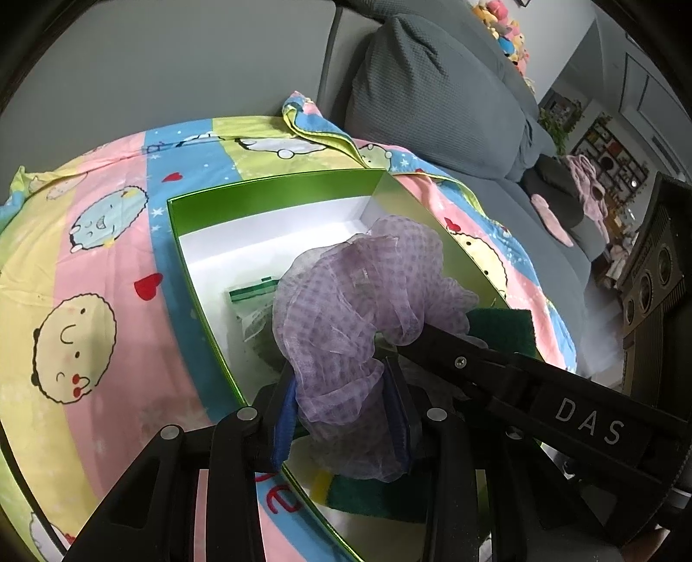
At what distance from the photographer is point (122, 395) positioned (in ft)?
0.420

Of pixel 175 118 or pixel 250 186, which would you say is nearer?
pixel 250 186

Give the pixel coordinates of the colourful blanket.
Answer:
(100, 268)

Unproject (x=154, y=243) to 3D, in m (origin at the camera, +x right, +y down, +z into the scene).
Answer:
(-0.177, -0.049, 0.202)

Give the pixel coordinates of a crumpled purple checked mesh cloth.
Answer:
[359, 294]

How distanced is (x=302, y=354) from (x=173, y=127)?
1.511 feet

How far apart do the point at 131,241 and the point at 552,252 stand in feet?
3.135

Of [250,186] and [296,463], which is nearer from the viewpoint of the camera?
[296,463]

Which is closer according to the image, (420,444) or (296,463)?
(420,444)

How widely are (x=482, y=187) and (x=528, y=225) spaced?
7.49 inches

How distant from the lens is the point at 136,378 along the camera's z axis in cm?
13.9

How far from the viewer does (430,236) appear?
0.124 meters

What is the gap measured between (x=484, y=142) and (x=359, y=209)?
540 mm

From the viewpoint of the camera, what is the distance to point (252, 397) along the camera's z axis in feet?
0.534

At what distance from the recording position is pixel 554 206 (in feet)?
3.027

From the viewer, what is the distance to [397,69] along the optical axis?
0.365 m

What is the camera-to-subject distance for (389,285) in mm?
110

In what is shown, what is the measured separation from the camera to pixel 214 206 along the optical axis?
167 millimetres

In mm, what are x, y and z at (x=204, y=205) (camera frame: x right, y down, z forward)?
(-96, -63, 161)
